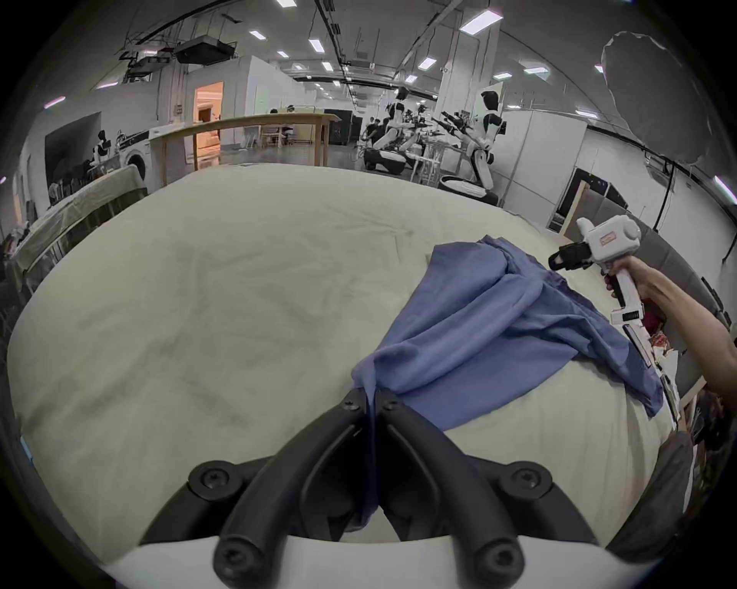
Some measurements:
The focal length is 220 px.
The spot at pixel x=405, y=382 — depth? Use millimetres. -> around 141 mm
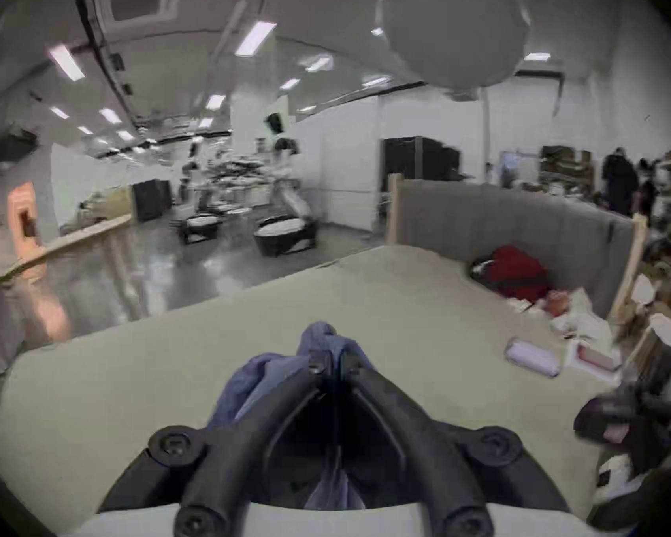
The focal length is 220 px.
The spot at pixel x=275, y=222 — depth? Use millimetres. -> around 2395 mm
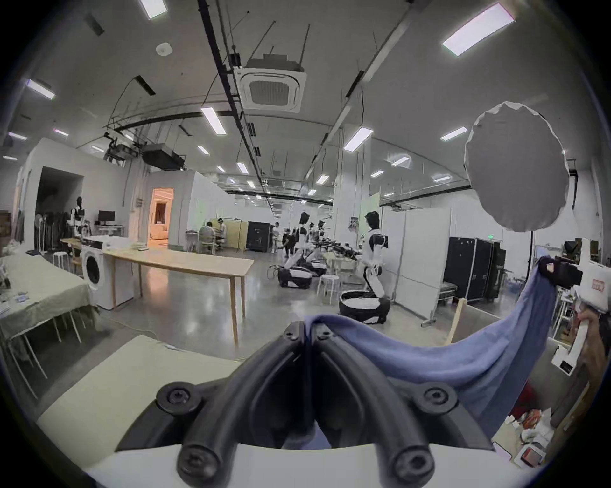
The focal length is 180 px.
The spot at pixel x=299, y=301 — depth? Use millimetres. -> around 2956 mm
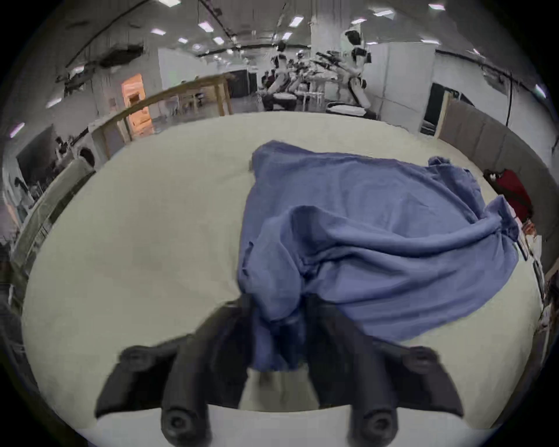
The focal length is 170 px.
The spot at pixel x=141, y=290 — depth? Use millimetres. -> around 116 mm
